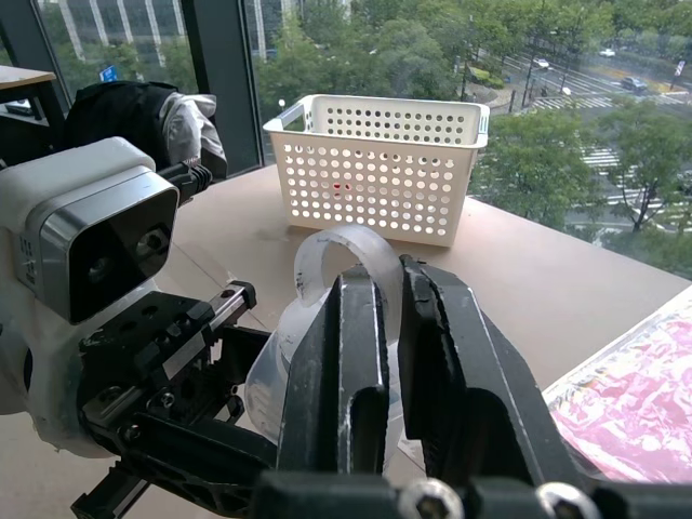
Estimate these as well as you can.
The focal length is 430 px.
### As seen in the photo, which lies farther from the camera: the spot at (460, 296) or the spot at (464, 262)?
The spot at (464, 262)

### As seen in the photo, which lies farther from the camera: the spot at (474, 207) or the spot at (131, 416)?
The spot at (474, 207)

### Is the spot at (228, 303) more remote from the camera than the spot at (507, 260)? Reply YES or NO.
NO

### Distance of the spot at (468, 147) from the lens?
0.432 metres

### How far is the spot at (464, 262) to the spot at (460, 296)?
0.410 metres

